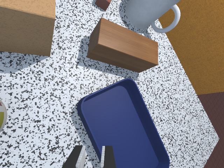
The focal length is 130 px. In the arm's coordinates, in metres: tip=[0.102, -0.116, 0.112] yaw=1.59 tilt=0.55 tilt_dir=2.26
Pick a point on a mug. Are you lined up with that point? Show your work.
Mug: pixel (151, 13)
Where the gripper would land: (65, 131)
Error right in the image ≈ 0.135 m
Error up in the image ≈ 0.226 m
Image right, in the arm's axes = (cos(yaw), sin(yaw)) = (cos(1.59), sin(1.59)) = (-0.019, 1.000)
Image up, in the arm's axes = (-sin(yaw), cos(yaw)) = (-1.000, -0.019)
Move = error right * image right + error up * image up = 0.135 * (-0.019, 1.000) + 0.226 * (-1.000, -0.019) = (-0.229, 0.131) m
Goal = tip + move = (0.102, -0.116) + (-0.229, 0.131) = (-0.127, 0.015) m
Distance to move = sqrt((-0.229)^2 + 0.131^2) = 0.264 m
Lined up (within 0.02 m)? 0.264 >= 0.02, so no
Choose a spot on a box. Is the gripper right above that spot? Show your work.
Box: pixel (27, 26)
Where the gripper would land: (65, 131)
Error right in the image ≈ -0.059 m
Error up in the image ≈ 0.111 m
Image right, in the arm's axes = (cos(yaw), sin(yaw)) = (cos(1.59), sin(1.59)) = (-0.019, 1.000)
Image up, in the arm's axes = (-sin(yaw), cos(yaw)) = (-1.000, -0.019)
Move = error right * image right + error up * image up = -0.059 * (-0.019, 1.000) + 0.111 * (-1.000, -0.019) = (-0.110, -0.061) m
Goal = tip + move = (0.102, -0.116) + (-0.110, -0.061) = (-0.008, -0.177) m
Distance to move = sqrt((-0.110)^2 + (-0.061)^2) = 0.126 m
Lined up (within 0.02 m)? 0.126 >= 0.02, so no
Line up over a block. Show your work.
Block: pixel (122, 47)
Where the gripper would land: (65, 131)
Error right in the image ≈ 0.066 m
Error up in the image ≈ 0.130 m
Image right, in the arm's axes = (cos(yaw), sin(yaw)) = (cos(1.59), sin(1.59)) = (-0.019, 1.000)
Image up, in the arm's axes = (-sin(yaw), cos(yaw)) = (-1.000, -0.019)
Move = error right * image right + error up * image up = 0.066 * (-0.019, 1.000) + 0.130 * (-1.000, -0.019) = (-0.131, 0.064) m
Goal = tip + move = (0.102, -0.116) + (-0.131, 0.064) = (-0.029, -0.052) m
Distance to move = sqrt((-0.131)^2 + 0.064^2) = 0.146 m
Lined up before the move (within 0.02 m)? 0.146 >= 0.02, so no
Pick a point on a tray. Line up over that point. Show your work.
Tray: pixel (123, 126)
Where the gripper would land: (65, 131)
Error right in the image ≈ 0.099 m
Error up in the image ≈ 0.006 m
Image right, in the arm's axes = (cos(yaw), sin(yaw)) = (cos(1.59), sin(1.59)) = (-0.019, 1.000)
Image up, in the arm's axes = (-sin(yaw), cos(yaw)) = (-1.000, -0.019)
Move = error right * image right + error up * image up = 0.099 * (-0.019, 1.000) + 0.006 * (-1.000, -0.019) = (-0.008, 0.099) m
Goal = tip + move = (0.102, -0.116) + (-0.008, 0.099) = (0.094, -0.017) m
Distance to move = sqrt((-0.008)^2 + 0.099^2) = 0.099 m
Lined up before the move (within 0.02 m)? 0.099 >= 0.02, so no
